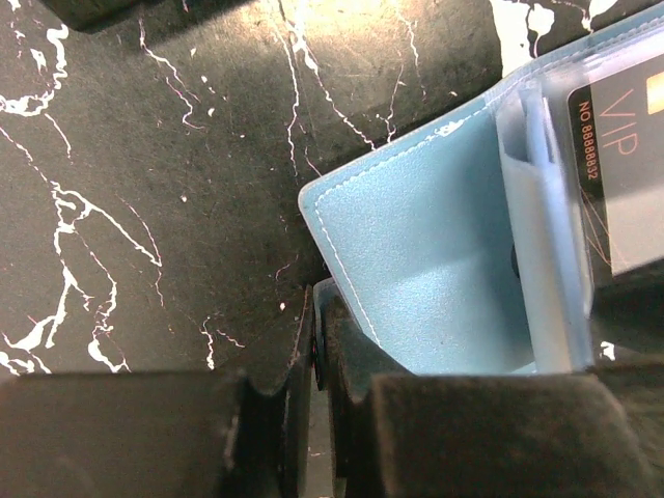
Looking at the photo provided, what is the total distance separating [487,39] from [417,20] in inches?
0.86

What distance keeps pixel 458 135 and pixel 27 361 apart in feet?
0.580

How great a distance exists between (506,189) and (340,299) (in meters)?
0.062

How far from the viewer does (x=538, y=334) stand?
12.9 centimetres

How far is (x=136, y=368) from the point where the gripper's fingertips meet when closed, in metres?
0.078

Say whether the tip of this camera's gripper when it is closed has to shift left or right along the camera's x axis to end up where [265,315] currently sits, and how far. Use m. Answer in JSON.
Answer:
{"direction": "left", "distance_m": 0.021}

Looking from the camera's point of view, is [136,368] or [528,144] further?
[136,368]

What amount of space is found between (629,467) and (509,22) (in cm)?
12.4

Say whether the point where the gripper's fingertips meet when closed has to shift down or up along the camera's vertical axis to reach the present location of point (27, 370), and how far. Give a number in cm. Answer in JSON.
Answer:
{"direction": "down", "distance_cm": 2.8}

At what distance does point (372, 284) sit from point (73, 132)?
0.103m

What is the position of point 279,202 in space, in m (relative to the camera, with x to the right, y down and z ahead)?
(-0.015, -0.016, 0.135)

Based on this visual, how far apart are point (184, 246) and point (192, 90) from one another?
0.051 metres

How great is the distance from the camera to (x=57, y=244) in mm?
136

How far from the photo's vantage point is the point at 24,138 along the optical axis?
0.121 metres

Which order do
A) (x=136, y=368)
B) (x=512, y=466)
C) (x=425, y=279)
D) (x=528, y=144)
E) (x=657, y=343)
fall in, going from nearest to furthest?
(x=512, y=466), (x=657, y=343), (x=528, y=144), (x=425, y=279), (x=136, y=368)

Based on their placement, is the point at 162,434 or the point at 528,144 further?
the point at 528,144

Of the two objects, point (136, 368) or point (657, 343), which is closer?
point (657, 343)

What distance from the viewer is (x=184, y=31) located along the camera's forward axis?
0.113 metres

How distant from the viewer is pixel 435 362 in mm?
145

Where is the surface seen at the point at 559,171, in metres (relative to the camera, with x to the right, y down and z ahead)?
(0.065, -0.022, 0.112)

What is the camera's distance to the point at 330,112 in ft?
0.408

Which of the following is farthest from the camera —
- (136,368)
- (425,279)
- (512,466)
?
(136,368)

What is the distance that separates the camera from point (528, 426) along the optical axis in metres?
0.031

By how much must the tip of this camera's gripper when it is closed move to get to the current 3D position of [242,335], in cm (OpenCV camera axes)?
(-3.0, 1.3, 0.7)

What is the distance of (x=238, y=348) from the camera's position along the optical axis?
0.159 meters

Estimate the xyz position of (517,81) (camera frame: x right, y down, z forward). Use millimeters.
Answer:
(58, -52, 122)

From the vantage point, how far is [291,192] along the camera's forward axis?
0.439 feet
